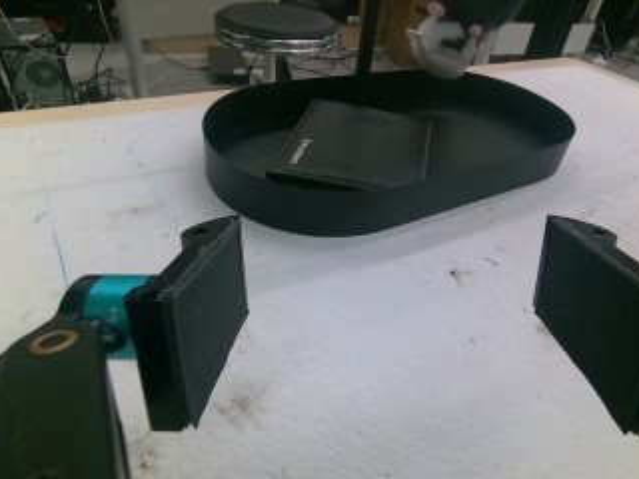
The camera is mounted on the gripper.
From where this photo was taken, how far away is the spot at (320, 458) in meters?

Approx. 0.149 m.

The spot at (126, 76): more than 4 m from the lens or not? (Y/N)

N.

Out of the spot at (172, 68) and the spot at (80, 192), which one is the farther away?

The spot at (172, 68).

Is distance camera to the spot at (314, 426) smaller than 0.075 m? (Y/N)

N.

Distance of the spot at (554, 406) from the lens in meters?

Approx. 0.169 m.

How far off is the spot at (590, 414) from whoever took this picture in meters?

Approx. 0.167 m.

